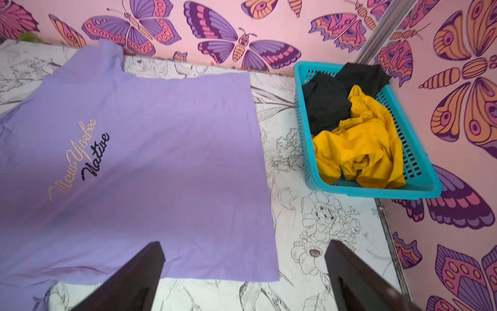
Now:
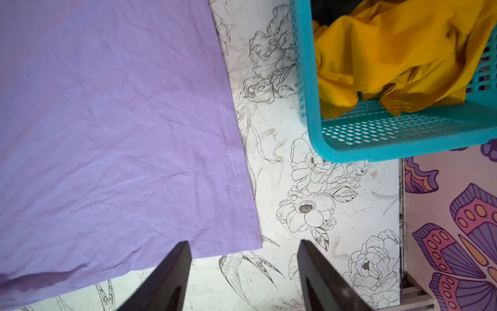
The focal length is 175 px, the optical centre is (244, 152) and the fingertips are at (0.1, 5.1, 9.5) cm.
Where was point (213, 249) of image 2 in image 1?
[239, 272]
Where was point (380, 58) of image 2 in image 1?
[343, 147]
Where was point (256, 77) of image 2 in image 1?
[279, 157]
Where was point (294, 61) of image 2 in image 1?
[301, 153]
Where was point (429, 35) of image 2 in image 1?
[364, 140]
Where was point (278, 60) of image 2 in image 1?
[292, 151]
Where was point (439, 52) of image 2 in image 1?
[374, 150]
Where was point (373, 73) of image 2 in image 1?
[341, 152]
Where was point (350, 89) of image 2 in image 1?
[335, 168]
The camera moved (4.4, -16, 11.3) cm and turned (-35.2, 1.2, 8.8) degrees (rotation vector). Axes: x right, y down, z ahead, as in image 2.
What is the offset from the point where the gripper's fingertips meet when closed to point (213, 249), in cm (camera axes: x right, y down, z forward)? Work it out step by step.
In image 1: (239, 272)
Lens distortion: small
Corrected for the turn = (239, 272) rotated by (35.2, -1.2, -8.8) degrees = (244, 150)
Disparity in y = 150 − 249 = -99 px
Pixels from centre = 150 − 152 = -2 px
Depth = (focal length × move down − pixels from centre × move ahead) ÷ disparity = (175 × (-16) − (-2) × 11.3) ÷ (-99) = (-2800 − (-22.6)) ÷ (-99) = -2777.4 ÷ (-99) = 28.1 cm
Right of the camera ≈ -4.9 cm
Down from the camera ≈ 14.5 cm
Offset = (right, down, depth) − fingertips = (-4.9, 14.5, 28.1) − (0.1, 5.1, 9.5) = (-5.0, 9.4, 18.6) cm
Between the fingers? no
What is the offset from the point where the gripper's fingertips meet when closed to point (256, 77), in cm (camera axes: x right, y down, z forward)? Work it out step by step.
In image 1: (279, 157)
Lens distortion: small, but non-square pixels can throw off triangulation
Estimated depth ≈ 26.6 cm
Right of the camera ≈ 1.9 cm
Down from the camera ≈ -10.7 cm
Offset = (right, down, depth) − fingertips = (1.9, -10.7, 26.6) − (0.1, 5.1, 9.5) = (1.8, -15.8, 17.1) cm
Between the fingers? no
